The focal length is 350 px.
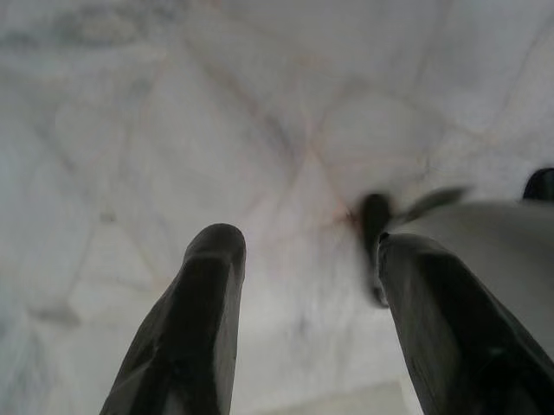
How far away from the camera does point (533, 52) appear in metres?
0.558

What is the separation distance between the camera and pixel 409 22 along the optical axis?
0.572m

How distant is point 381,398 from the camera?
0.675m

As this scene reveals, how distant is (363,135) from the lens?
609mm

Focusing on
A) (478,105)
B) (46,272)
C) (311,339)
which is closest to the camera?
(478,105)

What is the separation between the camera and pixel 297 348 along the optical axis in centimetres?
68.4

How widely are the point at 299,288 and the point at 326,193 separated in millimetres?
190

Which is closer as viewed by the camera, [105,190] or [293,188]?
[293,188]

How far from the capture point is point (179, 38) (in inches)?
24.60

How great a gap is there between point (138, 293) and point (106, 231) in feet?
0.480

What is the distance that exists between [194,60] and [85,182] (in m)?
0.339

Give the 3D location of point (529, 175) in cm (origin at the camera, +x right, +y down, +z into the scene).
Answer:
(42.2, -5.1, 58.3)

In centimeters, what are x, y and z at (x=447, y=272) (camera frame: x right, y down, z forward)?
(3.5, 1.4, 7.2)

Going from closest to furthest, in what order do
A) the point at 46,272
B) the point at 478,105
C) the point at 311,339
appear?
the point at 478,105 < the point at 311,339 < the point at 46,272

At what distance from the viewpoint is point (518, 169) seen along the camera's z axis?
1.916 ft

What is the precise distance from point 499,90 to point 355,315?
46.5cm

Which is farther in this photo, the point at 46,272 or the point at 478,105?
the point at 46,272

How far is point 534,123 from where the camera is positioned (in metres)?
0.572

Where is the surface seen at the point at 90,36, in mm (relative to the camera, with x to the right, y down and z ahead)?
(-366, -328, 668)

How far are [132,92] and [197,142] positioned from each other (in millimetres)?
159

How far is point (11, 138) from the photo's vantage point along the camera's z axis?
0.780m

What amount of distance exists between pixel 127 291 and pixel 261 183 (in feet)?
1.229

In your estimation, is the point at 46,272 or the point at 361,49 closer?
the point at 361,49
